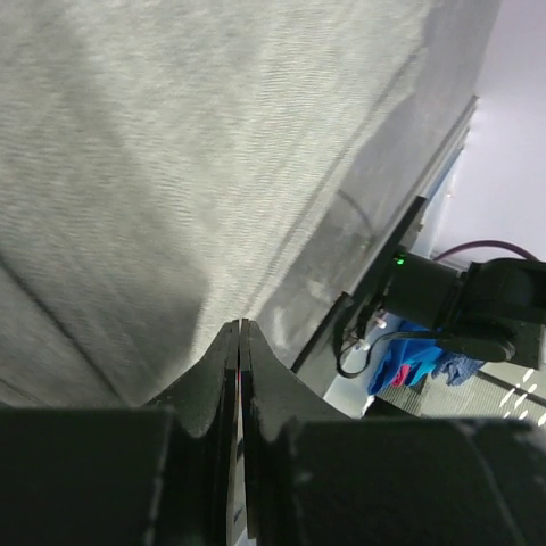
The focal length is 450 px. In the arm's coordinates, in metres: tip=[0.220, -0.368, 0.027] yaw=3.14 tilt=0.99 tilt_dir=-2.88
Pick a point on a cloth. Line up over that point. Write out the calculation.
Cloth: at (105, 175)
Spot straight below the gripper: (195, 309)
Gap right in the image ≈ -0.027 m
Gap up in the image ≈ 0.062 m
Image right, in the arm's axes = (cos(yaw), sin(yaw)) = (cos(3.14), sin(3.14)) = (-1.000, 0.002)
Image up, in the arm's axes = (-sin(yaw), cos(yaw)) = (-0.002, -1.000)
Move = gap right × image right + gap up × image up = -0.027 × (-1.000, 0.002) + 0.062 × (-0.002, -1.000) = (0.027, -0.062) m
New position = tip + move = (0.220, -0.368) + (0.027, -0.062) = (0.247, -0.430) m
Distance to move = √(0.027² + (-0.062)²) = 0.068 m
Lined up before the move (within 0.02 m)? 0.068 ≥ 0.02, so no
